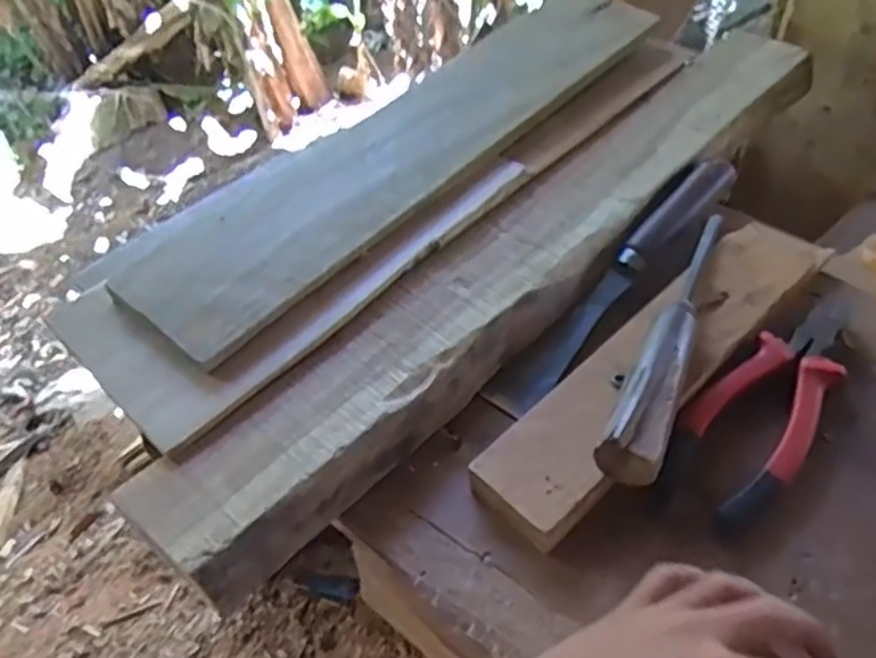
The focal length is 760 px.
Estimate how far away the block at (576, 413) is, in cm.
46.3
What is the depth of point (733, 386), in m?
0.440
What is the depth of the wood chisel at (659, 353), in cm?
45.1
